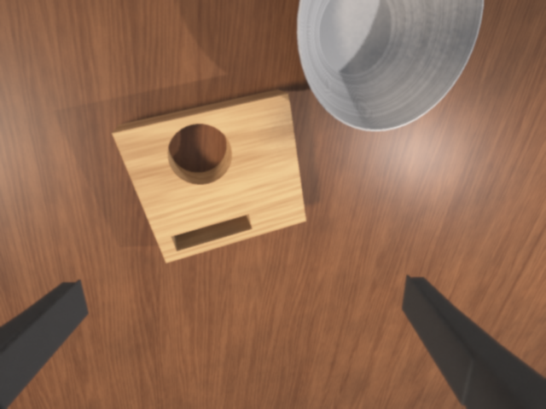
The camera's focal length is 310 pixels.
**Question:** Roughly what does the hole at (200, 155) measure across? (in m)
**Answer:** 0.042m

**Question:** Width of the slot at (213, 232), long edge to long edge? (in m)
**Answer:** 0.014m

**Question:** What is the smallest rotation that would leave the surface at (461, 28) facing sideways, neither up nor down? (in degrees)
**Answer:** 27 deg

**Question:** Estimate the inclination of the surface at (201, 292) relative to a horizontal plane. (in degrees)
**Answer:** 0 deg

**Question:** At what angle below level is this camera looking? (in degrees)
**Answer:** 60 deg

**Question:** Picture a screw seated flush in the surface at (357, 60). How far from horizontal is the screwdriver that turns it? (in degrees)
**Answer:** 90 deg

